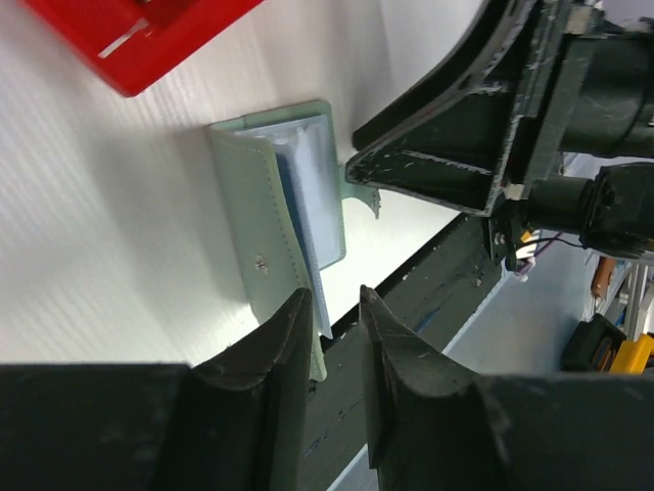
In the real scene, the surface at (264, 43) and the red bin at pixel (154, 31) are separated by 89 mm, point to point.
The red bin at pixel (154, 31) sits 125 mm from the camera.
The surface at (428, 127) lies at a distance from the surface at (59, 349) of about 198 mm.
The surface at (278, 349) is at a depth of 88 mm.
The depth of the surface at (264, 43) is 203 mm.
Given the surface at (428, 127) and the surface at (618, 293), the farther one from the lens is the surface at (618, 293).
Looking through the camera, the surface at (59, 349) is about 171 mm away.
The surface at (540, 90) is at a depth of 167 mm.
